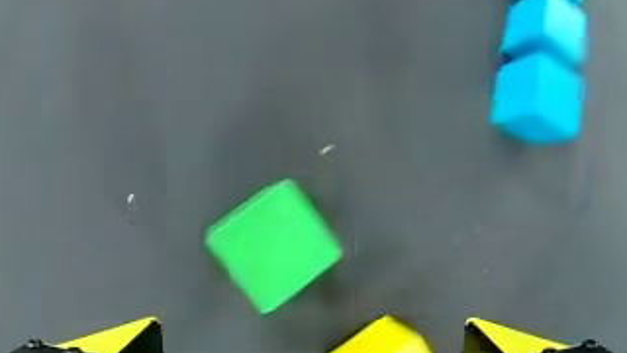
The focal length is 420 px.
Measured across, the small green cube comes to 3cm.
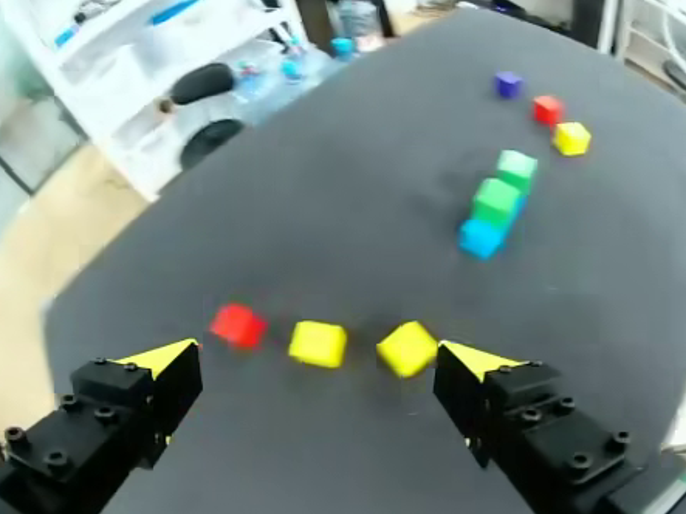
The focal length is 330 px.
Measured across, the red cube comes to 5cm.
